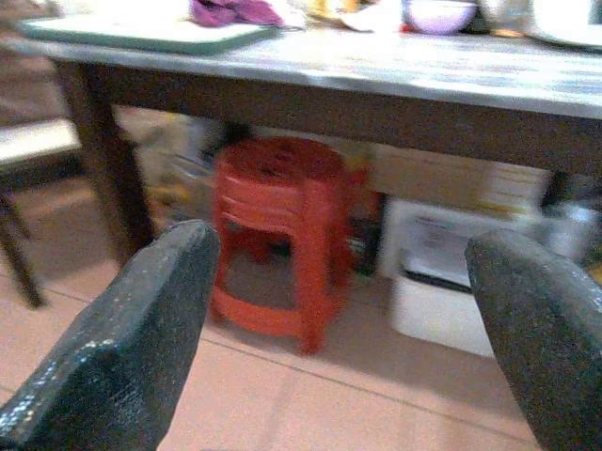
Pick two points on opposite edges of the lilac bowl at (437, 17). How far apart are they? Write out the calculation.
Actual span ≈ 13.8 cm
Endpoints: (406, 17), (472, 17)
Span in pixels = 472 - 406 = 66 px
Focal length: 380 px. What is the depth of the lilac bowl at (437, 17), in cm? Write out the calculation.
Depth = focal length · actual span / span in pixels = 380 · 13.8 / 66 = 79.5 cm
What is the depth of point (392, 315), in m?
0.98
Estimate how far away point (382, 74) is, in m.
0.46
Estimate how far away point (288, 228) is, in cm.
77.3
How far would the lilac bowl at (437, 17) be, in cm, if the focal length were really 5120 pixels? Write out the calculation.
Depth = focal length · actual span / span in pixels = 5120 · 13.8 / 66 = 1070.5 cm
